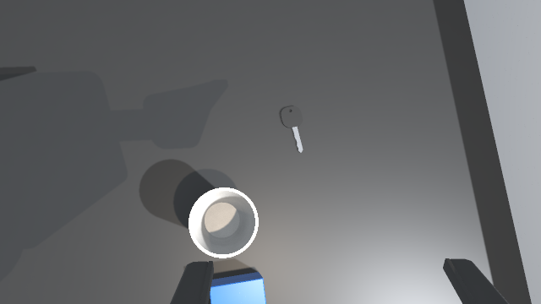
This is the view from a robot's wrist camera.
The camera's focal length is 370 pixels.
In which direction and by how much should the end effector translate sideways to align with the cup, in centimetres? left: 7.4
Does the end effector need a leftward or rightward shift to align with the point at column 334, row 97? right
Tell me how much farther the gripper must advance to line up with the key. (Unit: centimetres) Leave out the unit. 35.0
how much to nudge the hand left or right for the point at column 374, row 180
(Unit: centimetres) right: 11.7
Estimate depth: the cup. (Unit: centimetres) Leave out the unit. 44.0
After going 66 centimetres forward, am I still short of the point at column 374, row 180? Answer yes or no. no
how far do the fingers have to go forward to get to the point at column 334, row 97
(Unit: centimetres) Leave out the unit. 38.1
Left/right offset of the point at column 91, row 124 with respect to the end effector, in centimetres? left: 23.0
